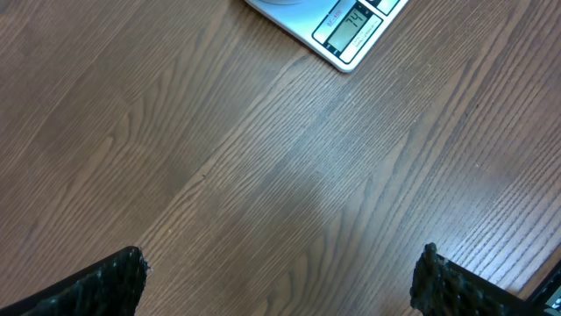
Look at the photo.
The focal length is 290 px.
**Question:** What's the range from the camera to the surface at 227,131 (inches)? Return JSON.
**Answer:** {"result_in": 13.9}

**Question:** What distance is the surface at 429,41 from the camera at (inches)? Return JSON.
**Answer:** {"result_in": 13.2}

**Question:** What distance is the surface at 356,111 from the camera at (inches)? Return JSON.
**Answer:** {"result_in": 13.3}

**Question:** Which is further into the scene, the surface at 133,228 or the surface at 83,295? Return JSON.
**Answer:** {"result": "surface at 133,228"}

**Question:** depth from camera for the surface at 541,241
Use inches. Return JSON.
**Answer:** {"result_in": 11.9}

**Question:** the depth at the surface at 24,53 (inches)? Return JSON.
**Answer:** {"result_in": 15.6}

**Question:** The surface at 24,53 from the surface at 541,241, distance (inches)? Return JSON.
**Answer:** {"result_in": 27.2}

